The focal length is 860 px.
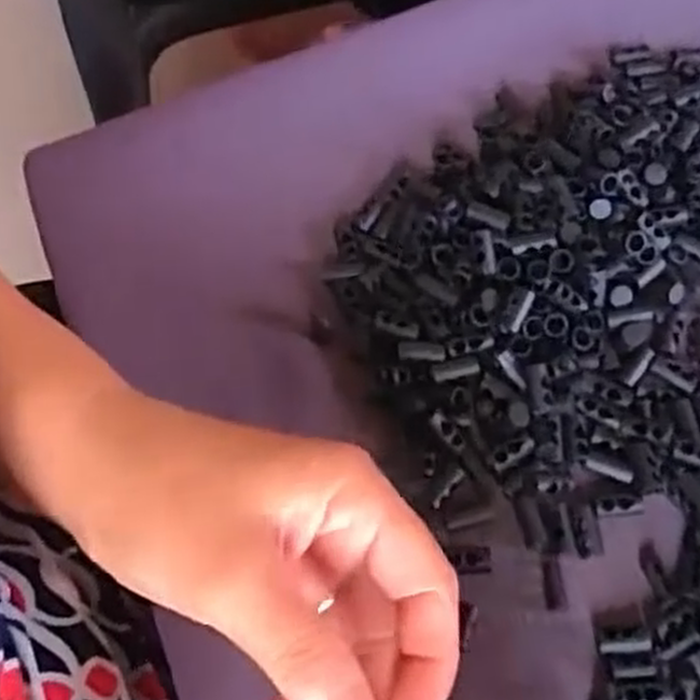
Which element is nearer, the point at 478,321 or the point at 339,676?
the point at 339,676

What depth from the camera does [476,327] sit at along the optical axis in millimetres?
335

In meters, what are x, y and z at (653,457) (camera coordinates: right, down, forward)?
(0.113, 0.039, 0.321)

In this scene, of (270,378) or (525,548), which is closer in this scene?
(525,548)

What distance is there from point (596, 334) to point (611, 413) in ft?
0.101

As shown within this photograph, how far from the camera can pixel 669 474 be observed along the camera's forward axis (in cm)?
32.0

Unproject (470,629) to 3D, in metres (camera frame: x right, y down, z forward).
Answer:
(0.042, 0.096, 0.310)

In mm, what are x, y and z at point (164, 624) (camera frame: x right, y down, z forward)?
(-70, 103, 342)

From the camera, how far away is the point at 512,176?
0.353 m

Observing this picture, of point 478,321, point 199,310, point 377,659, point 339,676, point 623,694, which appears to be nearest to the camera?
point 339,676

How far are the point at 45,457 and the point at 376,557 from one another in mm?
102

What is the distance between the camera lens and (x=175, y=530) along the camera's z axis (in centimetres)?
24.1

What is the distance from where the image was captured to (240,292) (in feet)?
1.221

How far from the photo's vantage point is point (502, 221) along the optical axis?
348 millimetres

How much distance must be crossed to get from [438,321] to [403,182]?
7.2 cm

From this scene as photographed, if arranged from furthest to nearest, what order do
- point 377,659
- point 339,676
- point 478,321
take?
point 478,321, point 377,659, point 339,676

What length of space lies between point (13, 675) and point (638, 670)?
201mm

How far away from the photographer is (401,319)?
1.126 feet

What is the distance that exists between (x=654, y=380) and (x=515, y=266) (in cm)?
7.1

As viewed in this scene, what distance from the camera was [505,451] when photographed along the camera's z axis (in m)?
0.322

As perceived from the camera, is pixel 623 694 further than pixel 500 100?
No

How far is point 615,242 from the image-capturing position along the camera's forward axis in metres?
0.340

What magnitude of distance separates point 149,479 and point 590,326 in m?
0.181
